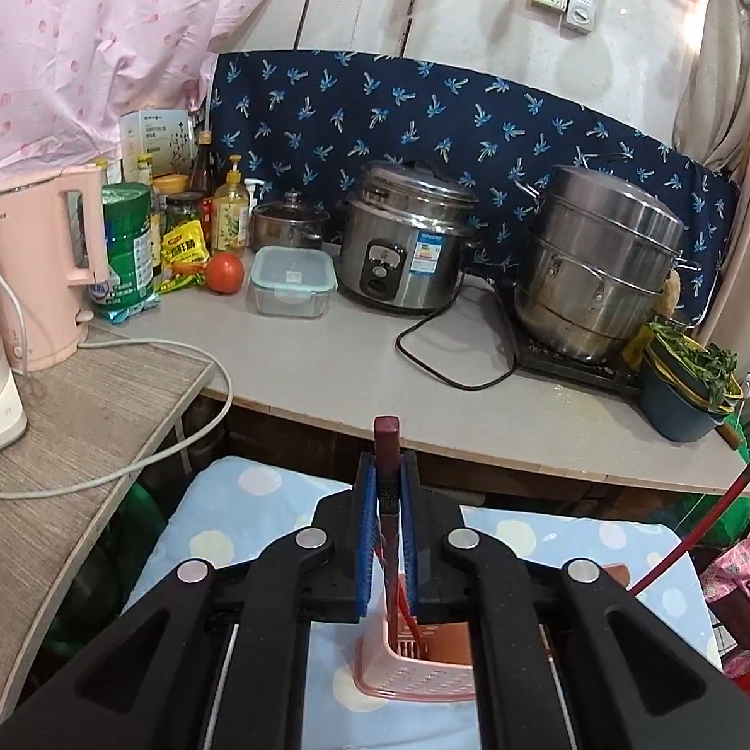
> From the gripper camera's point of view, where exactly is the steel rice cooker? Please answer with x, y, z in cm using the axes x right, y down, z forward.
[3.1, -21.2, 63.6]
